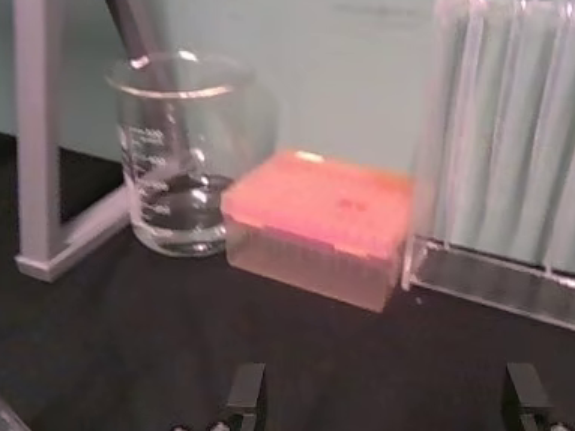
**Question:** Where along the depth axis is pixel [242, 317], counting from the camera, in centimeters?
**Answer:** 35.8 centimeters.

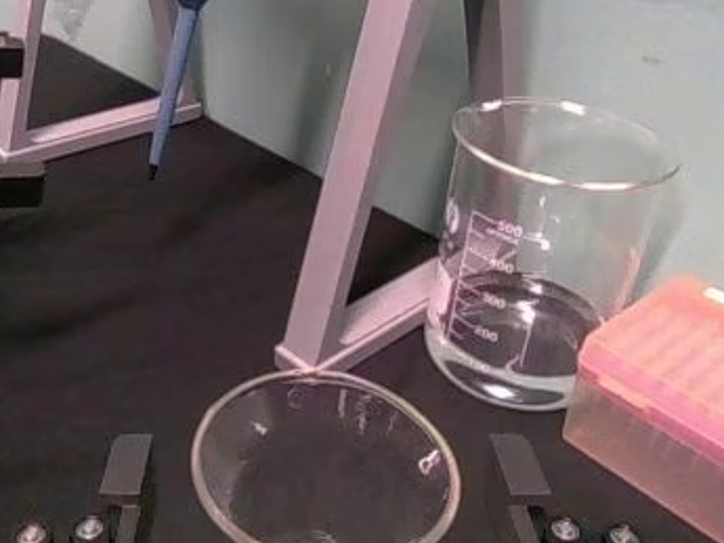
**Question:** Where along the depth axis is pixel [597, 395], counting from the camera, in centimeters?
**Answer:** 35.1 centimeters.

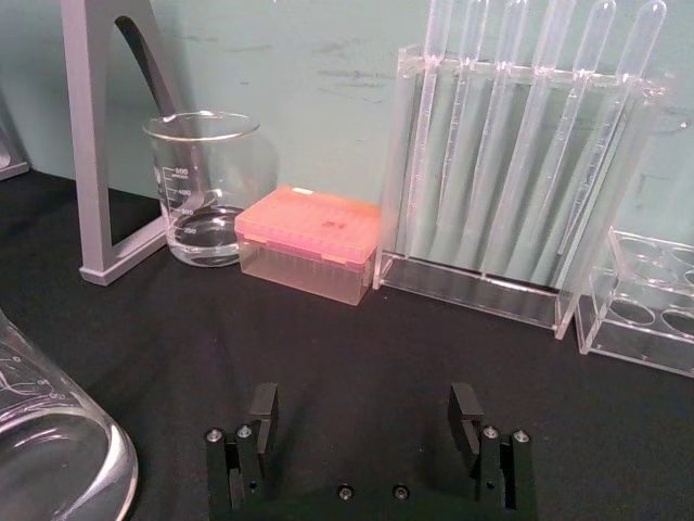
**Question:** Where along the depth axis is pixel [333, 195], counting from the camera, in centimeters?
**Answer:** 39.9 centimeters.

